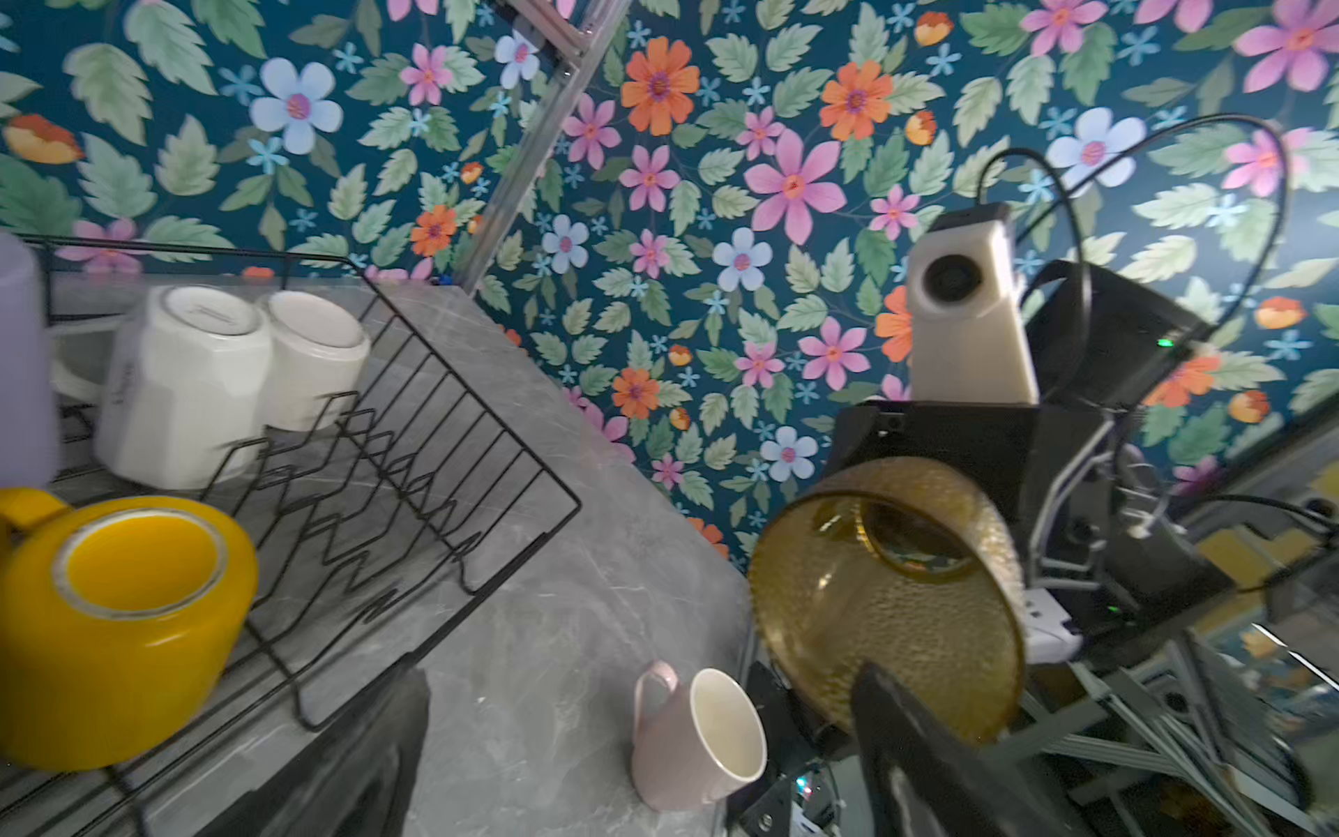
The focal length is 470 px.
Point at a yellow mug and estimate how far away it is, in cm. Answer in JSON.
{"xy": [127, 579], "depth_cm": 19.1}
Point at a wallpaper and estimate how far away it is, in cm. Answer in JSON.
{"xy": [778, 132], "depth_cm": 66.9}
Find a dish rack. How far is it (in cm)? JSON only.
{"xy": [383, 503], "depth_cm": 44.4}
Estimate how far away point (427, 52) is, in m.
0.537
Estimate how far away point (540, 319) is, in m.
0.837
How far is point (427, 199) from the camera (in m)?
0.677
